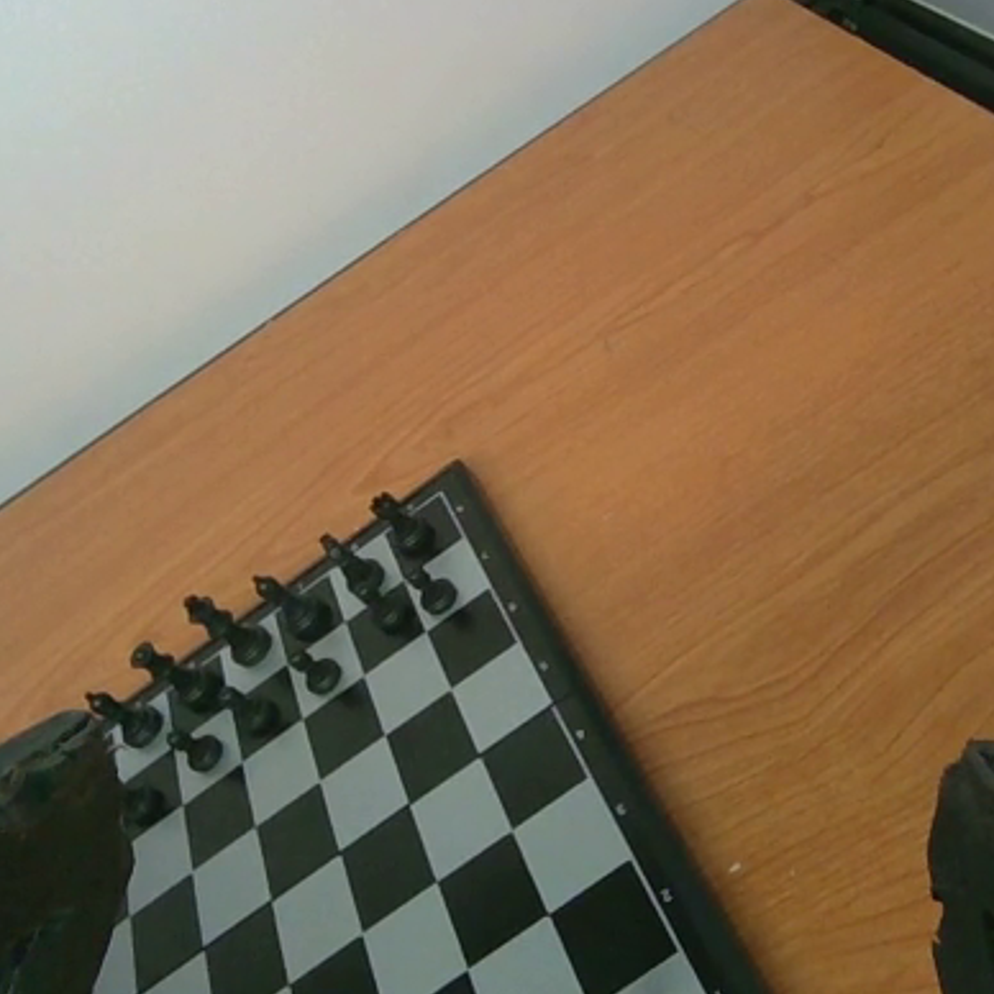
[request] move needed by the fingertips to reach the board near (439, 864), gripper frame
[reply] left: 1.3 inches, down: 8.6 inches and forward: 6.5 inches
